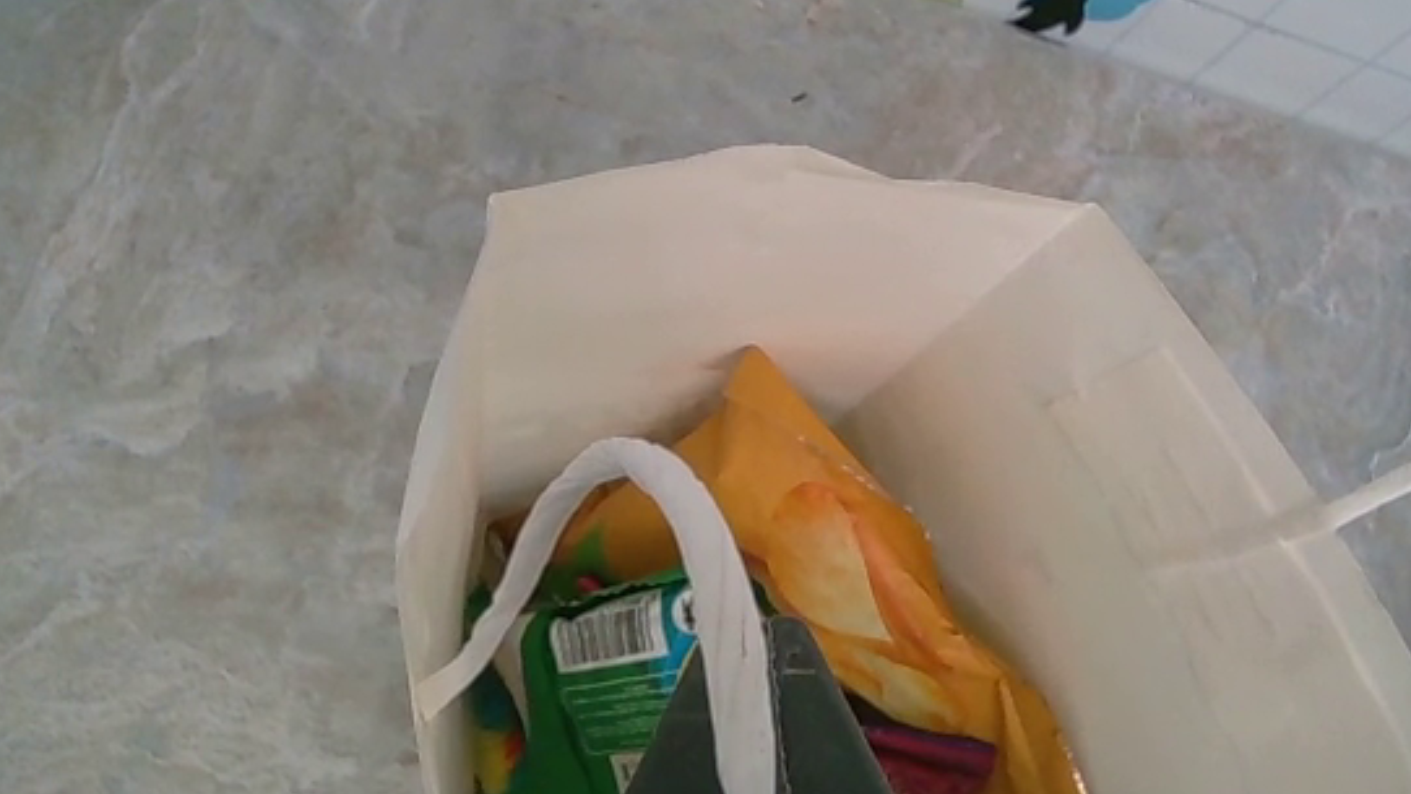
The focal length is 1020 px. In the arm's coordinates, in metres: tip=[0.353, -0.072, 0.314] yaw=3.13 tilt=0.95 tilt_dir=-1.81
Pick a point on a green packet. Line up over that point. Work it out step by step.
Green packet: at (568, 706)
Where the gripper would land: (527, 750)
Gap right in the picture ≈ 0.010 m
Gap up in the picture ≈ 0.011 m
Picture right, in the arm's axes = (cos(yaw), sin(yaw)) = (cos(3.13), sin(3.13)) = (-1.000, 0.012)
Picture up, in the arm's axes = (-sin(yaw), cos(yaw)) = (-0.012, -1.000)
Move = gap right × picture right + gap up × picture up = 0.010 × (-1.000, 0.012) + 0.011 × (-0.012, -1.000) = (-0.010, -0.011) m
Target = tip + move = (0.353, -0.072) + (-0.010, -0.011) = (0.343, -0.083) m
Distance to move = √((-0.010)² + (-0.011)²) = 0.015 m
Lined up before the move (within 0.02 m)? 0.015 < 0.02, so yes
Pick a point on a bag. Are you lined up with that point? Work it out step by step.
Bag: at (1128, 534)
Where the gripper would land: (527, 750)
Gap right in the picture ≈ 0.107 m
Gap up in the picture ≈ 0.038 m
Picture right, in the arm's axes = (cos(yaw), sin(yaw)) = (cos(3.13), sin(3.13)) = (-1.000, 0.012)
Picture up, in the arm's axes = (-sin(yaw), cos(yaw)) = (-0.012, -1.000)
Move = gap right × picture right + gap up × picture up = 0.107 × (-1.000, 0.012) + 0.038 × (-0.012, -1.000) = (-0.107, -0.037) m
Target = tip + move = (0.353, -0.072) + (-0.107, -0.037) = (0.246, -0.109) m
Distance to move = √((-0.107)² + (-0.037)²) = 0.113 m
Lined up (within 0.02 m)? 0.113 ≥ 0.02, so no
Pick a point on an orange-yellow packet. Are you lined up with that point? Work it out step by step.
Orange-yellow packet: at (834, 550)
Where the gripper would land: (527, 750)
Gap right in the picture ≈ 0.070 m
Gap up in the picture ≈ 0.048 m
Picture right, in the arm's axes = (cos(yaw), sin(yaw)) = (cos(3.13), sin(3.13)) = (-1.000, 0.012)
Picture up, in the arm's axes = (-sin(yaw), cos(yaw)) = (-0.012, -1.000)
Move = gap right × picture right + gap up × picture up = 0.070 × (-1.000, 0.012) + 0.048 × (-0.012, -1.000) = (-0.071, -0.047) m
Target = tip + move = (0.353, -0.072) + (-0.071, -0.047) = (0.282, -0.119) m
Distance to move = √((-0.071)² + (-0.047)²) = 0.085 m
Lined up (within 0.02 m)? 0.085 ≥ 0.02, so no
